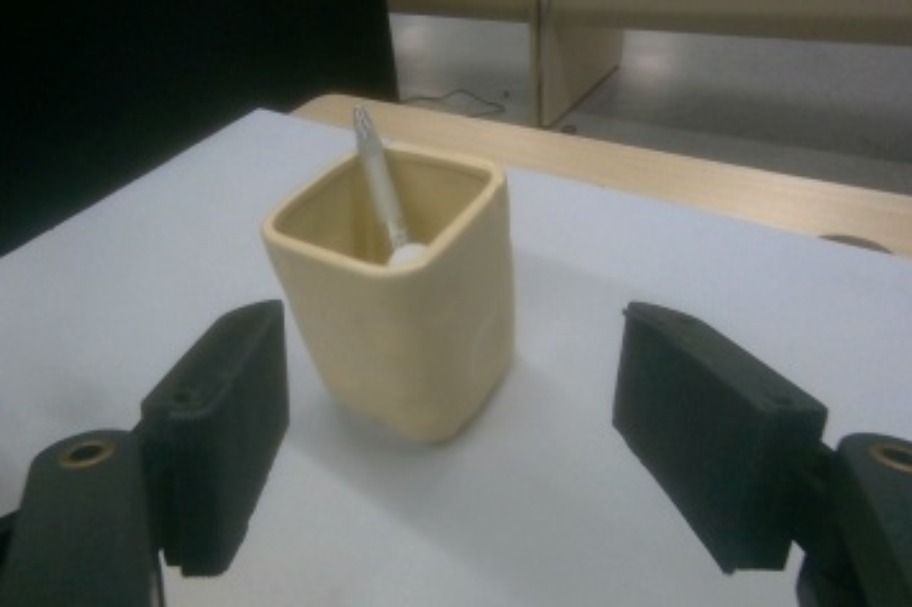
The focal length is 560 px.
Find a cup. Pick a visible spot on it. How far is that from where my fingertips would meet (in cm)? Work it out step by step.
Where the fingertips would meet: at (444, 342), depth ≈ 11.2 cm
Cup: at (398, 300), depth ≈ 19.8 cm
Forward = object depth - fingertip depth = 19.8 - 11.2 = 8.6 cm
Right of the fingertips ≈ -1.0 cm
Down from the fingertips ≈ -0.8 cm
Total distance = √(forward² + right² + down²) = √(8.6² + (-1.0)² + (-0.8)²) = 8.7 cm
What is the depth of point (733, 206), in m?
0.393
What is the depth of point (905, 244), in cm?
33.7
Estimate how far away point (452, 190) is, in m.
0.250
